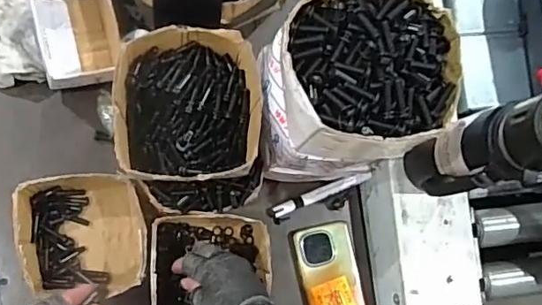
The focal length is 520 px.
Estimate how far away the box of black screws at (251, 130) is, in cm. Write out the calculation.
Opposite edges: (186, 26), (186, 181)
Actual span across the line of sight: about 16.9 cm
Span in pixels = 181 - 26 = 155 px
Distance from the camera = focal length * actual span / span in pixels = 520 * 16.9 / 155 = 56.7 cm
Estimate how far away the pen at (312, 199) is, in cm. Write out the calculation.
Opposite edges: (270, 217), (369, 171)
Actual span across the line of sight: about 14.7 cm
Span in pixels = sqrt((369 - 270)^2 + (217 - 171)^2) = 109 px
Distance from the camera = focal length * actual span / span in pixels = 520 * 14.7 / 109 = 70.1 cm
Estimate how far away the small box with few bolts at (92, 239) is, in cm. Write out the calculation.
Opposite edges: (12, 233), (147, 233)
Actual span across the line of sight: about 16.6 cm
Span in pixels = 147 - 12 = 135 px
Distance from the camera = focal length * actual span / span in pixels = 520 * 16.6 / 135 = 63.9 cm
